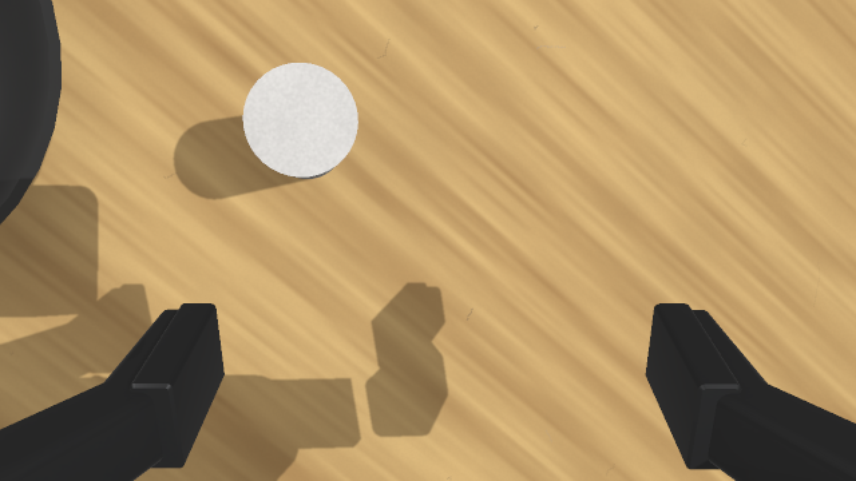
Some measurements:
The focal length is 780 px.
Query: The cylinder @ (300, 120): nearer than 0.02 m to the end effector's fingertips? Answer yes or no.
Result: no
Query: How far forward along the gripper's pointing direction does the spot at pixel (329, 162) sit relative to the gripper's fingertips (m)?
Result: About 0.025 m, forward only.
Query: In the end effector's frame, what displacement reaches the spot at pixel (599, 98) (m)?
Result: 0.053 m right, 0.016 m up and 0.127 m forward to get there.
Query: Quick one: fingertip distance to the spot at pixel (644, 301) (m)?
Result: 0.137 m in a straight line.
Query: Do you need to move left to be aligned with the spot at pixel (329, 162)? Answer yes or no.
Result: yes
